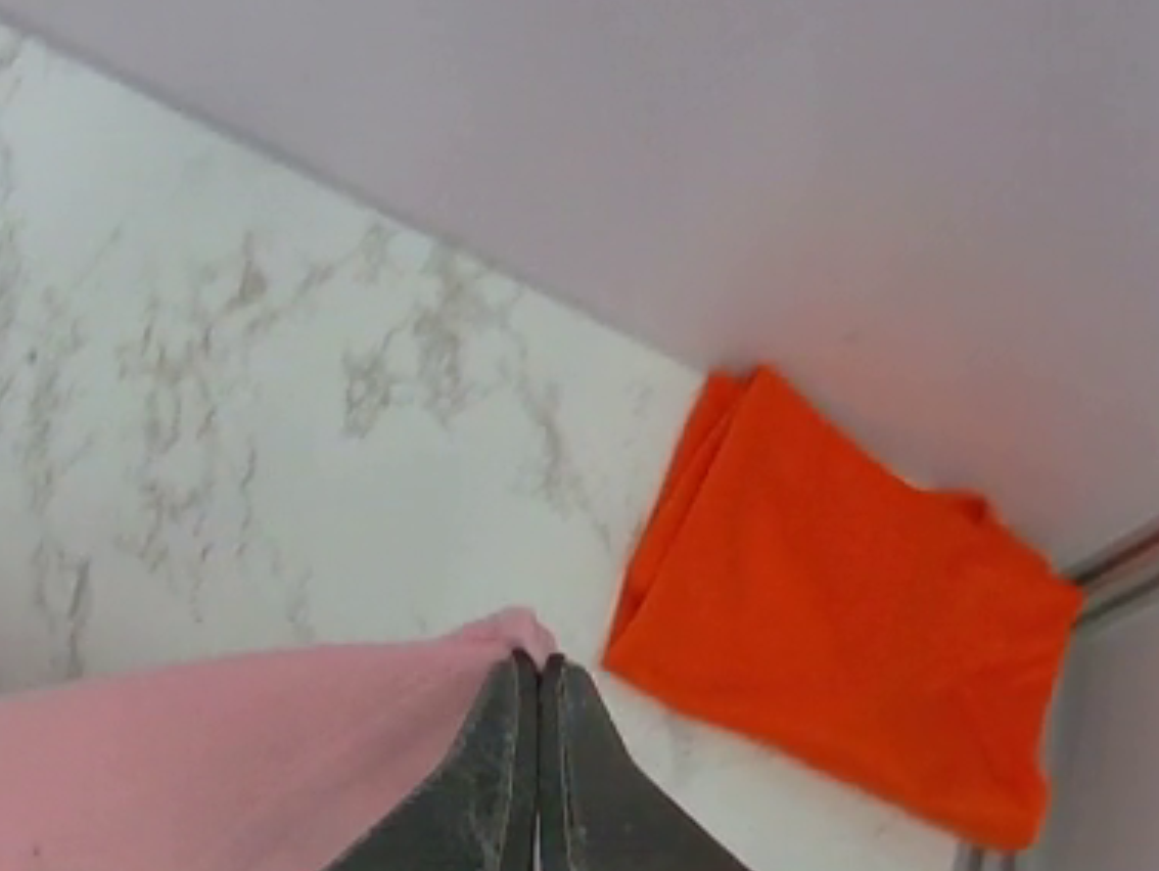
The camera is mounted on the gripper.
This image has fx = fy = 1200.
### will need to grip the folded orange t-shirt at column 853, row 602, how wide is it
Approximately 225 millimetres.

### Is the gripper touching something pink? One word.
Yes

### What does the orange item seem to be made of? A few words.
Soft fabric

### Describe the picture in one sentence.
A dark gripper holds the edge of a pink cloth over a white marble-patterned surface, with a folded orange cloth lying beside a pale wall.

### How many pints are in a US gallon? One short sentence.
There are eight pints in a US gallon.

